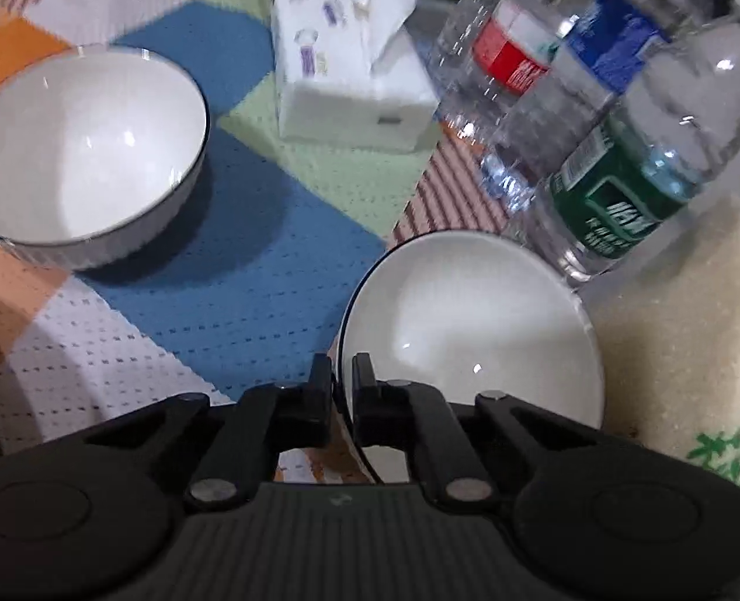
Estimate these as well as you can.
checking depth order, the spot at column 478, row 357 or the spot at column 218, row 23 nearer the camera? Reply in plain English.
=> The spot at column 478, row 357 is closest.
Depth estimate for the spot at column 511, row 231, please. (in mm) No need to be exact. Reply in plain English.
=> Its depth is about 267 millimetres.
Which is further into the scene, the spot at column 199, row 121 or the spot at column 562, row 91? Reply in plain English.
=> The spot at column 562, row 91, I'd say.
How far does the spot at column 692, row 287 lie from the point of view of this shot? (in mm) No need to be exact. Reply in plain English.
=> About 155 millimetres.
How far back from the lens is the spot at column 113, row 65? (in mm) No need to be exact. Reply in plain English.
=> Depth: 168 millimetres.
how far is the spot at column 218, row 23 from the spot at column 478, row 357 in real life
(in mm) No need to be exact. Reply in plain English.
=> The distance is about 315 millimetres.
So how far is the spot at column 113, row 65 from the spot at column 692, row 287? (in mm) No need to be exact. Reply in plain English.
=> Roughly 297 millimetres.
